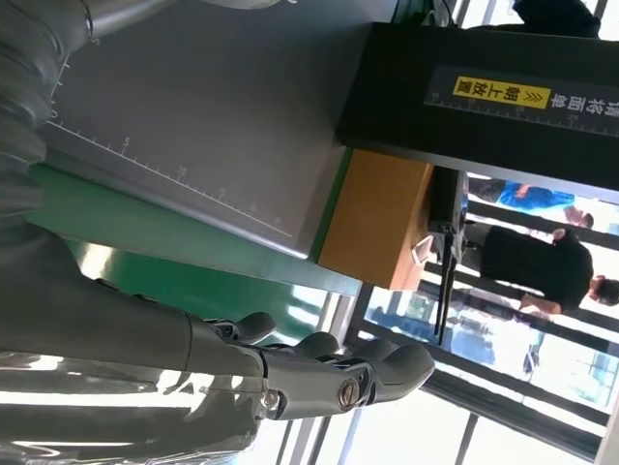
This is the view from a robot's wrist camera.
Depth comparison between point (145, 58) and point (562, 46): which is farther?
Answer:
My answer is point (562, 46).
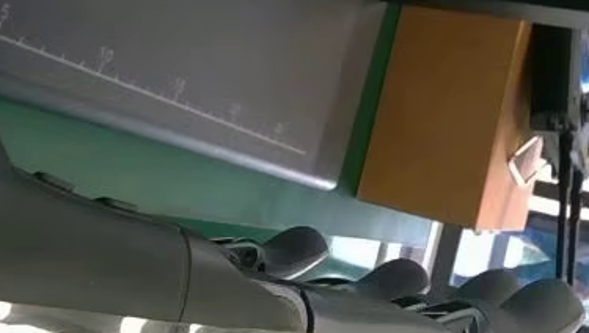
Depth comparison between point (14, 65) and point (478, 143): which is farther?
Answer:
My answer is point (478, 143).
